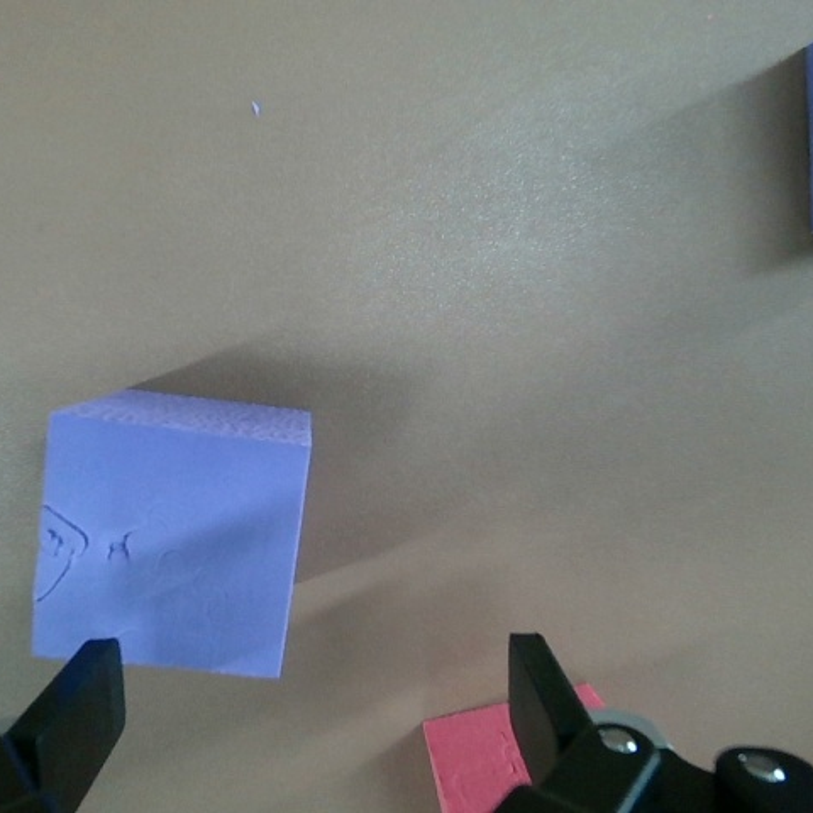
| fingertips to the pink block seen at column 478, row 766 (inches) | 3.1 |
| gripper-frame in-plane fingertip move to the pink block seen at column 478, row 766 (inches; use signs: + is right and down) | 1.9, 2.1 |
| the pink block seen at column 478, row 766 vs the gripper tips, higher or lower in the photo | lower |
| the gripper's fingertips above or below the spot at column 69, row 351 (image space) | below |
